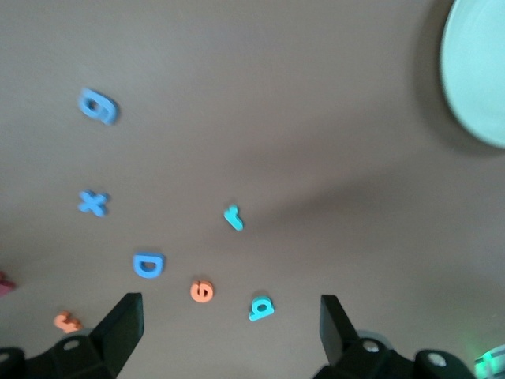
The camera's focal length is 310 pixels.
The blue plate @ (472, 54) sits 0.324 m from the gripper's fingertips.
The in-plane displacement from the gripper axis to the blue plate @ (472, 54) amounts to 0.225 m right and 0.176 m up.
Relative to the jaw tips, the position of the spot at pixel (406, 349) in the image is lower.
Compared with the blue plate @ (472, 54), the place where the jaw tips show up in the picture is lower.
